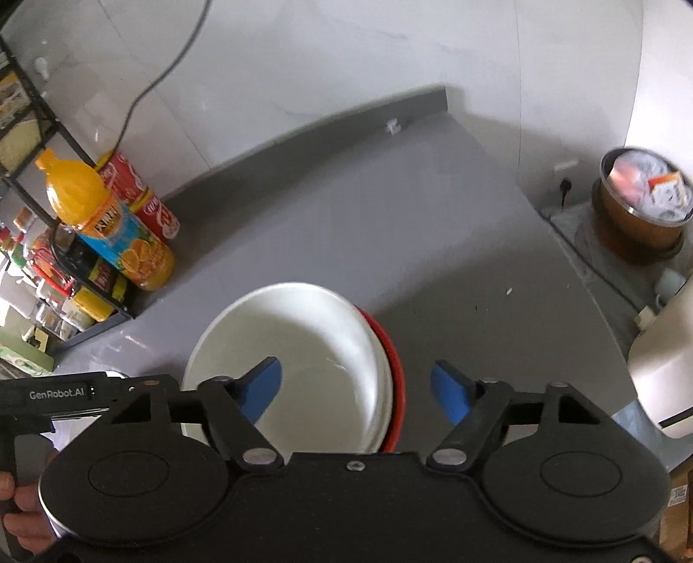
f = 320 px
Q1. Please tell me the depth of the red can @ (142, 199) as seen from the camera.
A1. Approximately 17.7in.

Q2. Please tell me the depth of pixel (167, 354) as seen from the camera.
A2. Approximately 15.1in.

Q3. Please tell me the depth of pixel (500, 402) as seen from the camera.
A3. Approximately 3.1in.

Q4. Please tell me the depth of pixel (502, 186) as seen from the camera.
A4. Approximately 14.5in.

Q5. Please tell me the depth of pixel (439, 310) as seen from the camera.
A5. Approximately 12.2in.

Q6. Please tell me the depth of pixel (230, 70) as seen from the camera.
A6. Approximately 14.9in.

